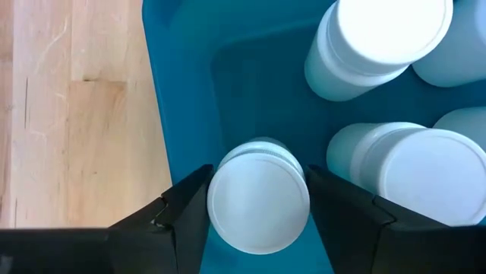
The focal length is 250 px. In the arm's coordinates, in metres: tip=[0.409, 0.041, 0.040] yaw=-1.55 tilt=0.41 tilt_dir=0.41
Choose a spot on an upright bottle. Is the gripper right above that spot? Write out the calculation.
Upright bottle: pixel (258, 199)
Spot straight below the gripper: (265, 177)
Offset right in the picture ~ -0.001 m
Offset up in the picture ~ -0.003 m
Picture right, in the arm's axes = (cos(yaw), sin(yaw)) = (cos(-1.55), sin(-1.55)) = (0.021, -1.000)
Picture up, in the arm's axes = (-sin(yaw), cos(yaw)) = (1.000, 0.021)
Move = offset right * picture right + offset up * picture up = -0.001 * (0.021, -1.000) + (-0.003) * (1.000, 0.021) = (-0.003, 0.001) m
Goal = tip + move = (0.409, 0.041) + (-0.003, 0.001) = (0.406, 0.042) m
Length of the move = sqrt((-0.003)**2 + 0.001**2) = 0.003 m
Lined up (within 0.02 m)? 0.003 < 0.02, so yes
